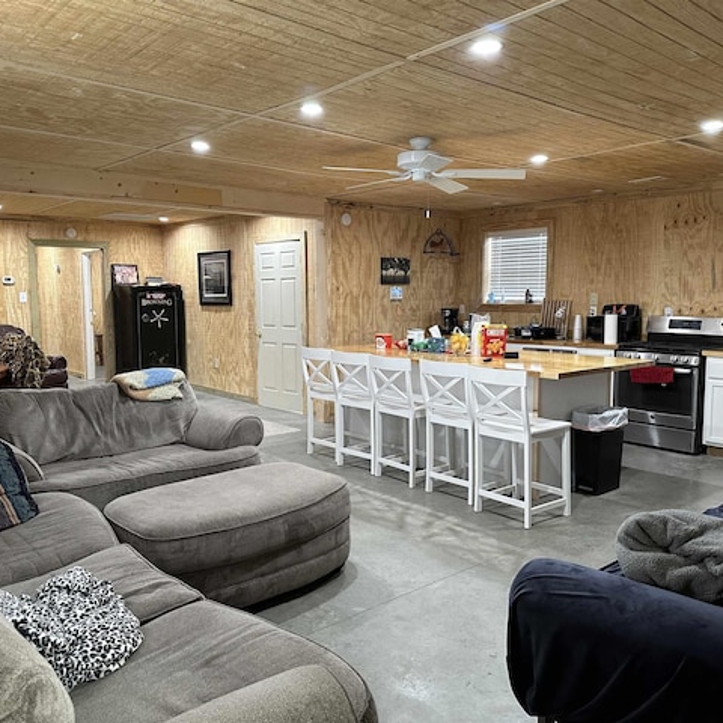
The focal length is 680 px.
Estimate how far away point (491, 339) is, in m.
5.234
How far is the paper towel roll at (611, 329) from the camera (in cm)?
651.2
